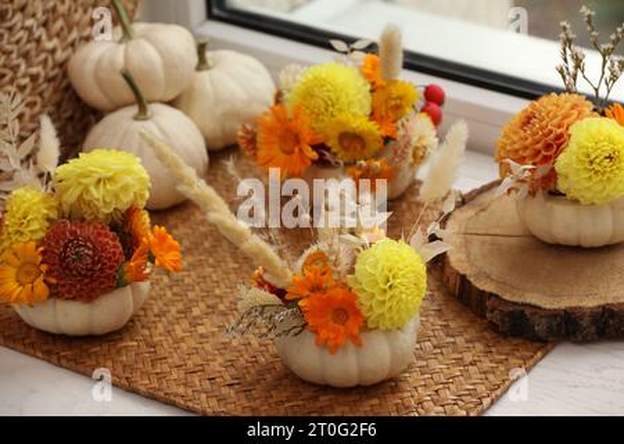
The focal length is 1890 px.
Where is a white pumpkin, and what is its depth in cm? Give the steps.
Pixel: (351, 357)
Edge pixels: (284, 362), (413, 350)
Size in the image = √((413 - 284)² + (362 - 350)²) = 130 px
Actual size ≈ 8.2 cm
Depth = focal length · actual size / size in the image = 1890 · 8.2 / 130 = 119.2 cm
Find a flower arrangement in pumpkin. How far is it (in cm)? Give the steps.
Pixel: (333, 264)
Edge pixels: (225, 236), (447, 247)
Size in the image = √((447 - 225)² + (247 - 236)²) = 222 px
Actual size ≈ 13.9 cm
Depth = focal length · actual size / size in the image = 1890 · 13.9 / 222 = 118.3 cm
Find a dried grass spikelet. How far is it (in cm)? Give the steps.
Pixel: (221, 214)
Edge pixels: (142, 132), (289, 283)
Size in the image = √((289 - 142)² + (283 - 132)²) = 211 px
Actual size ≈ 12.9 cm
Depth = focal length · actual size / size in the image = 1890 · 12.9 / 211 = 115.5 cm
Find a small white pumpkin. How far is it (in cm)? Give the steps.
Pixel: (160, 126)
Edge pixels: (115, 111), (201, 175)
Size in the image = √((201 - 115)² + (175 - 111)²) = 107 px
Actual size ≈ 8.0 cm
Depth = focal length · actual size / size in the image = 1890 · 8.0 / 107 = 141.3 cm
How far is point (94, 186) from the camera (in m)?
1.244
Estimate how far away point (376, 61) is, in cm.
138.8
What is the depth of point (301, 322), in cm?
119.9
